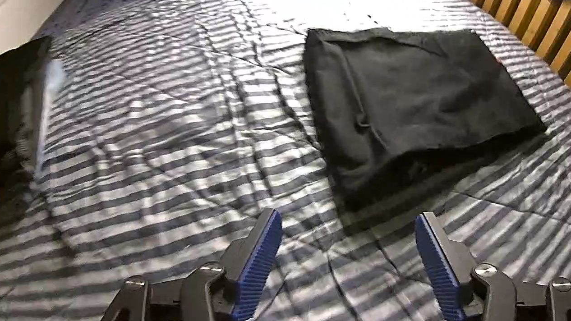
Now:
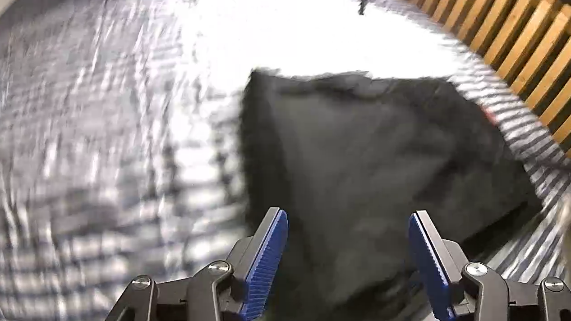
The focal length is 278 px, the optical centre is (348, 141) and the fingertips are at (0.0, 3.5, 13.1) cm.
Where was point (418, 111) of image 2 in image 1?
[446, 56]
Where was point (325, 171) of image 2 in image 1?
[378, 95]
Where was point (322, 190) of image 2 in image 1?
[376, 107]
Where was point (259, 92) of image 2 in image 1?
[313, 41]
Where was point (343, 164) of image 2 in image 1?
[392, 90]
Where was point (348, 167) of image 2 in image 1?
[396, 92]
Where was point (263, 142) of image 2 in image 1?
[321, 74]
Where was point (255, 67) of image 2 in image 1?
[306, 27]
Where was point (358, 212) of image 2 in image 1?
[407, 119]
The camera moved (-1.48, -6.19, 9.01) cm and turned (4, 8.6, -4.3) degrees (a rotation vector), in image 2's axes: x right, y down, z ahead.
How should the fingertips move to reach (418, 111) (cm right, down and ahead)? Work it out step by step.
In image 1: (446, 56)
Lens distortion: too large to triangulate
Depth ≈ 31.9 cm
Right of the camera ≈ 8.3 cm
Down from the camera ≈ -3.5 cm
Offset = (right, down, depth) − fingertips = (8.3, -3.5, 31.9) − (0.0, 3.5, 13.1) = (8.3, -7.0, 18.8) cm
Would the fingertips close on that exact spot? no
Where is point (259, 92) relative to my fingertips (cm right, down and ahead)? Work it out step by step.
In image 1: (313, 41)
Lens distortion: too large to triangulate
Depth ≈ 26.8 cm
Right of the camera ≈ -8.9 cm
Down from the camera ≈ -5.0 cm
Offset = (right, down, depth) − fingertips = (-8.9, -5.0, 26.8) − (0.0, 3.5, 13.1) = (-8.9, -8.5, 13.7) cm
Would the fingertips close on that exact spot? no
